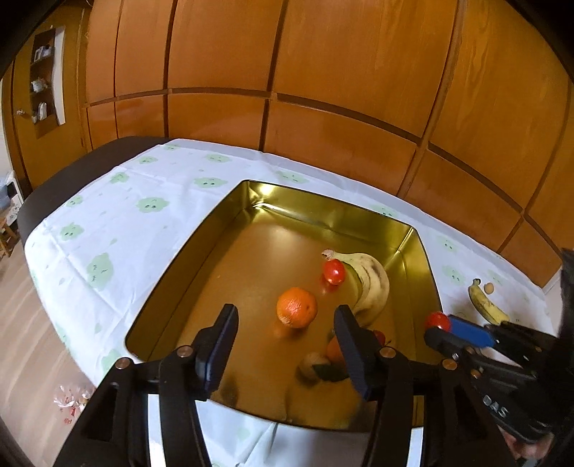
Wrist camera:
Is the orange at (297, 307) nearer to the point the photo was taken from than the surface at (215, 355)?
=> no
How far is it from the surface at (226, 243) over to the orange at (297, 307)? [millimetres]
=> 139 mm
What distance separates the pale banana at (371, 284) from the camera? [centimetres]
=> 23.7 cm
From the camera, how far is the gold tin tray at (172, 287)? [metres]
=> 0.191 m
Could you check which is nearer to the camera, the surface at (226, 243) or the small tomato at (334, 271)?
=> the small tomato at (334, 271)
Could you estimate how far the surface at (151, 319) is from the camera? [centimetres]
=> 15.8 cm
